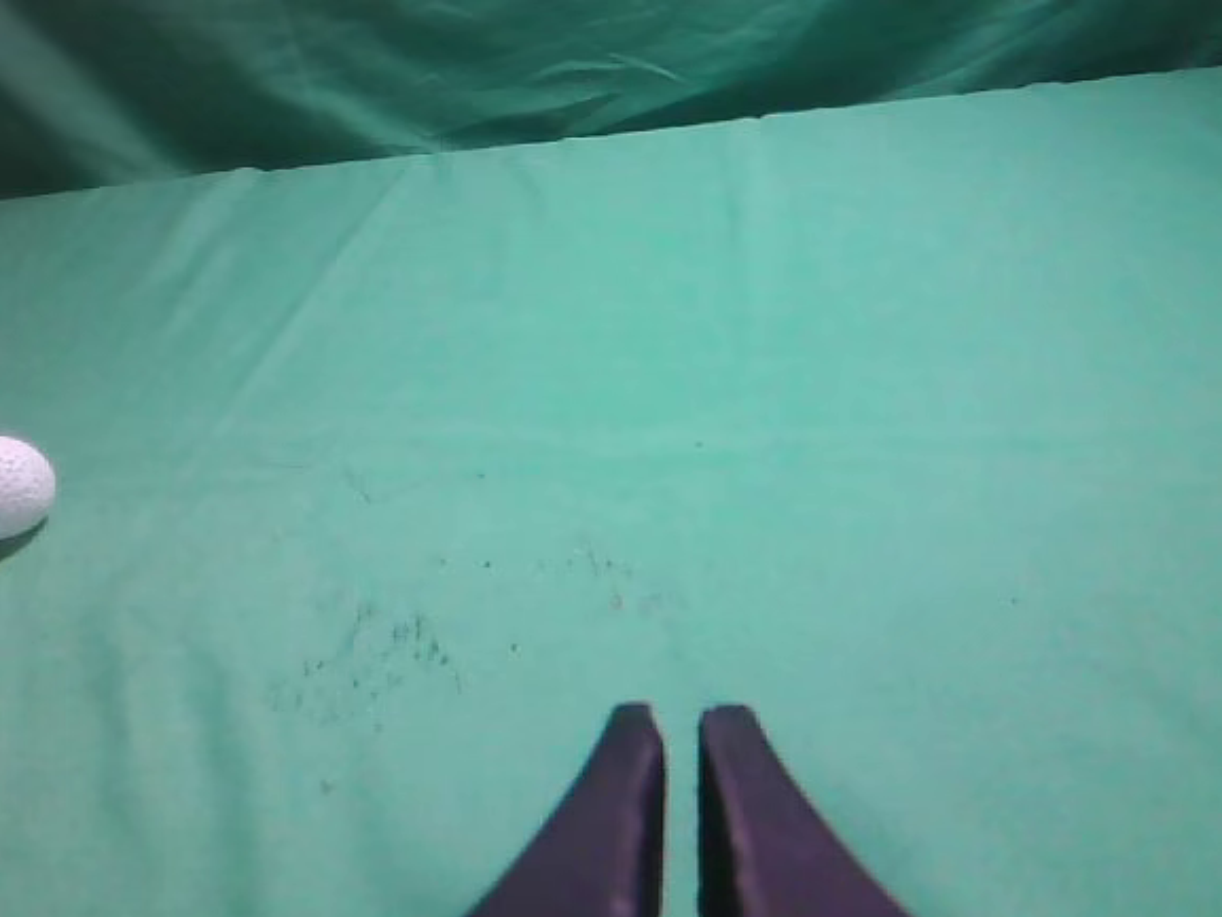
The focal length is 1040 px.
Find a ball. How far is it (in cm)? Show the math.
Position in the image: (24, 471)
Edges: (27, 445), (27, 530)
Apparent span = 530 − 445 = 85 px
True span ≈ 3.4 cm
Distance from the camera = focal length × true span / apparent span = 1040 × 3.4 / 85 = 41.6 cm
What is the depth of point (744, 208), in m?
0.563
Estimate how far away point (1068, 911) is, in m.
0.240
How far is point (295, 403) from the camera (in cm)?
47.4
